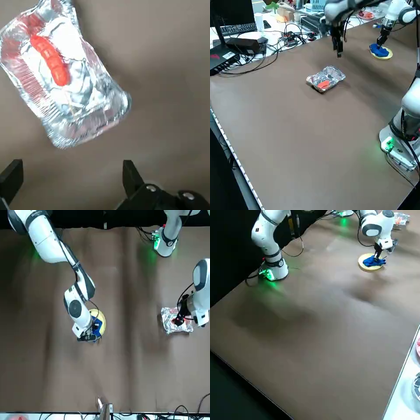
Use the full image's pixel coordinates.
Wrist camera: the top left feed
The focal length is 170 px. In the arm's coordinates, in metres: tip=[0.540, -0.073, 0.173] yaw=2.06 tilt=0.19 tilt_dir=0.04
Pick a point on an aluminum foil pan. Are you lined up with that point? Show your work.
Aluminum foil pan: at (86, 105)
Where the gripper would land: (87, 107)
Gap right in the image ≈ -0.002 m
Gap up in the image ≈ 0.003 m
Image right, in the arm's axes = (cos(yaw), sin(yaw)) = (cos(2.06), sin(2.06)) = (-0.470, 0.883)
Image up, in the arm's axes = (-sin(yaw), cos(yaw)) = (-0.883, -0.470)
Move = gap right × image right + gap up × image up = -0.002 × (-0.470, 0.883) + 0.003 × (-0.883, -0.470) = (-0.002, -0.003) m
New position = tip + move = (0.540, -0.073) + (-0.002, -0.003) = (0.538, -0.076) m
Length of the move = √((-0.002)² + (-0.003)²) = 0.004 m
Lined up (within 0.02 m)? 0.004 < 0.02, so yes
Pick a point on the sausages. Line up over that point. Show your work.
Sausages: at (49, 59)
Where the gripper would land: (87, 107)
Gap right in the image ≈ -0.067 m
Gap up in the image ≈ 0.088 m
Image right, in the arm's axes = (cos(yaw), sin(yaw)) = (cos(2.06), sin(2.06)) = (-0.470, 0.883)
Image up, in the arm's axes = (-sin(yaw), cos(yaw)) = (-0.883, -0.470)
Move = gap right × image right + gap up × image up = -0.067 × (-0.470, 0.883) + 0.088 × (-0.883, -0.470) = (-0.046, -0.101) m
New position = tip + move = (0.540, -0.073) + (-0.046, -0.101) = (0.494, -0.174) m
Length of the move = √((-0.046)² + (-0.101)²) = 0.111 m
Lined up before moving (within 0.02 m)? 0.111 ≥ 0.02, so no
